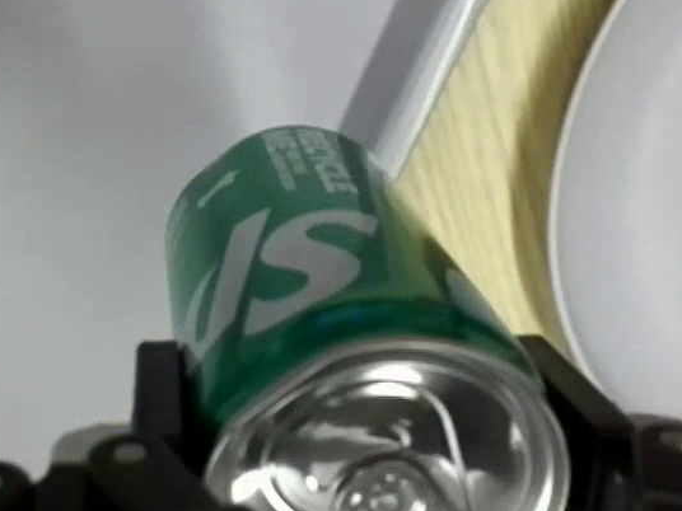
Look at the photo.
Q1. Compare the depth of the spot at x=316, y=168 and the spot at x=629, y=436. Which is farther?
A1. the spot at x=316, y=168

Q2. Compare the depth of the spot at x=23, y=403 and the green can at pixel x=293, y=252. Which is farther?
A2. the spot at x=23, y=403

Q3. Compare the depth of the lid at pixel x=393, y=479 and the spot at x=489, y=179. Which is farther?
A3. the spot at x=489, y=179

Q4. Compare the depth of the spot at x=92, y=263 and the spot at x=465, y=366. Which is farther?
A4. the spot at x=92, y=263

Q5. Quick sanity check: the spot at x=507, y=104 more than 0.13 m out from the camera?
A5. yes

